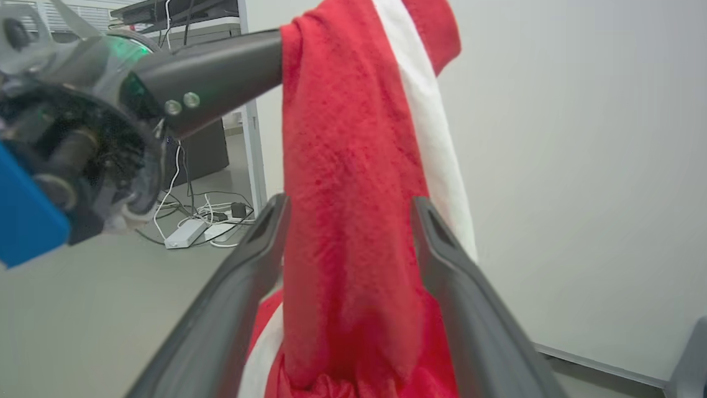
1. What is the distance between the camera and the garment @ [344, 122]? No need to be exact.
~102 mm.
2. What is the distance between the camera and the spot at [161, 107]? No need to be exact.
~87 mm.
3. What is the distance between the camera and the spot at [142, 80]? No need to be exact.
~84 mm.
